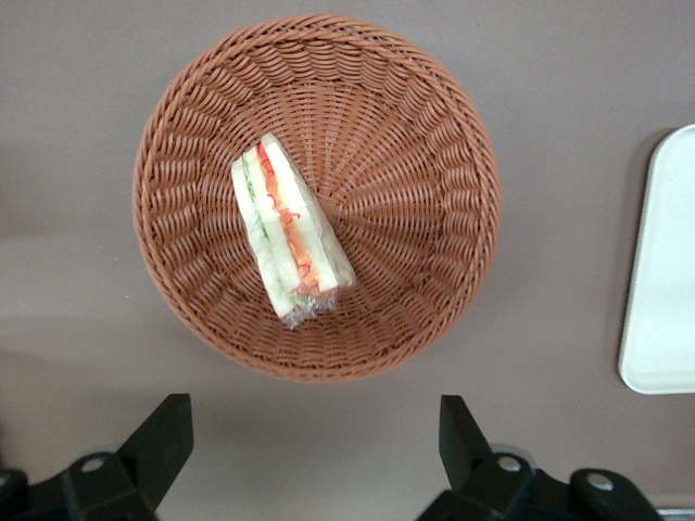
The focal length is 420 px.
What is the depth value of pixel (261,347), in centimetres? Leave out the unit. 37.9
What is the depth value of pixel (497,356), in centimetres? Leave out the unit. 43.1
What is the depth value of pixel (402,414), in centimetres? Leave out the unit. 44.9
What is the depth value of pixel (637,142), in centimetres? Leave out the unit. 37.3
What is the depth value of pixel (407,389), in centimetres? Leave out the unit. 44.0
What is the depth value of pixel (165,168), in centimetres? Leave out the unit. 33.7
